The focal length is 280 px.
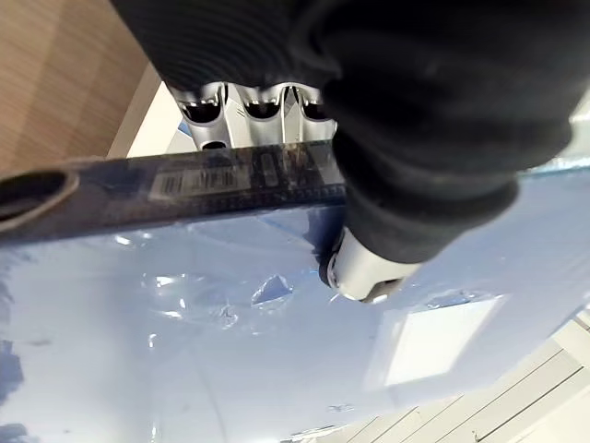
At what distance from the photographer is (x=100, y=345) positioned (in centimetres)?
11.5

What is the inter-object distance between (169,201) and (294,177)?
4.1cm

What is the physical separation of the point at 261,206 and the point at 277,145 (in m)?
0.030

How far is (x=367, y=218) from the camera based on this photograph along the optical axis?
0.220 ft

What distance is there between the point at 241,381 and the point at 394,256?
0.132m

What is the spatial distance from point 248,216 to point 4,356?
11.8 cm

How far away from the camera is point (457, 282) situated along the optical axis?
0.138 meters

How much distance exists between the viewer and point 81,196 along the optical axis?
0.089 meters

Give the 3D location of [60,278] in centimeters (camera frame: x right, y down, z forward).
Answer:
(-7.8, 1.5, 9.0)

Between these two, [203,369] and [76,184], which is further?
[203,369]

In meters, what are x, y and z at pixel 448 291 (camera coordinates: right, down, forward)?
(0.073, 0.031, 0.142)

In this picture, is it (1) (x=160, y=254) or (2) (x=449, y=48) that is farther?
(1) (x=160, y=254)

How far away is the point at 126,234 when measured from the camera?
0.083 meters

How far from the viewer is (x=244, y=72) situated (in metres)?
0.065

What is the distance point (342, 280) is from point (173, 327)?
0.074m

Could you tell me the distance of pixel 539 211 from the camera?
11.1 cm

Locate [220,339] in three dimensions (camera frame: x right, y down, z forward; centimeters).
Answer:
(-3.7, 4.9, 12.7)

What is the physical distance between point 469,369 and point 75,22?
80.7 cm

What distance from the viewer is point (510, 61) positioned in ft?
0.127

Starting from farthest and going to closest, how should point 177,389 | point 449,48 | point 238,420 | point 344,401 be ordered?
point 344,401 → point 238,420 → point 177,389 → point 449,48

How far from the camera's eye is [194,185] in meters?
0.092

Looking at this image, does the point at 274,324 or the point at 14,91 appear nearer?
the point at 274,324

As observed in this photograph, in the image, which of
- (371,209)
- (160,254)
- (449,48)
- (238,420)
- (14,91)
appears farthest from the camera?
(14,91)
